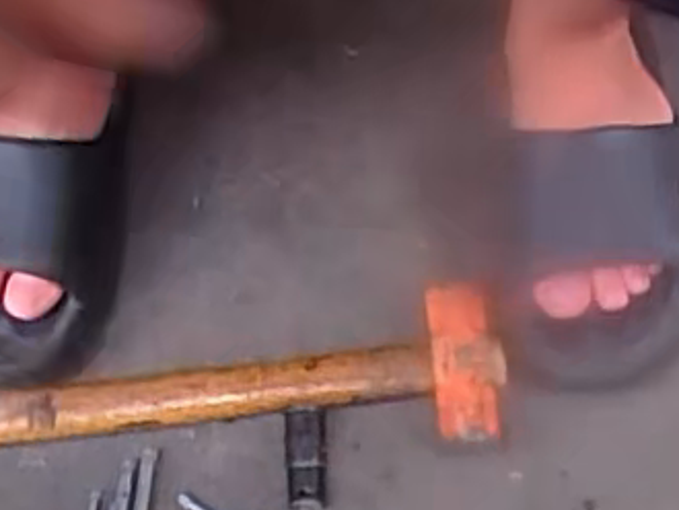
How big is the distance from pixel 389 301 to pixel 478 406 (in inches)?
3.55

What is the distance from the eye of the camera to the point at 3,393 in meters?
0.676

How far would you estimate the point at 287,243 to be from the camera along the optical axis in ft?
2.350

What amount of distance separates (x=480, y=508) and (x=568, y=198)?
0.187 meters

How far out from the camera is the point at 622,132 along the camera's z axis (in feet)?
2.192

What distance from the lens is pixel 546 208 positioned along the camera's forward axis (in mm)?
679

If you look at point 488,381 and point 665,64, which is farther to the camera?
point 665,64

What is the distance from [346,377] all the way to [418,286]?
77 millimetres

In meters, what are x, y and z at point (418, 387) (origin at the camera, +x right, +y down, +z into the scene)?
(0.045, 0.075, 0.651)

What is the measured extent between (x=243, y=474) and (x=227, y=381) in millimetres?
54

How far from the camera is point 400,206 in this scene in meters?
0.706

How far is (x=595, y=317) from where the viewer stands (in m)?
0.662

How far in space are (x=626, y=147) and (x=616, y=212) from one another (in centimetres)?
3.9

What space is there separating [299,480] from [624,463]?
0.185 m

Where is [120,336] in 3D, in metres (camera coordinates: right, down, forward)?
(-0.133, 0.049, 0.701)

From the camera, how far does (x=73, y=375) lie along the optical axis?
0.686 meters

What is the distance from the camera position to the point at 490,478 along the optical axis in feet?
2.142

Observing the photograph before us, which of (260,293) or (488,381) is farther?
(260,293)

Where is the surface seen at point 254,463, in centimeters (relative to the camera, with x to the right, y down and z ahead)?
(-4.9, 12.0, 66.6)

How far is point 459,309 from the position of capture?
0.659 m
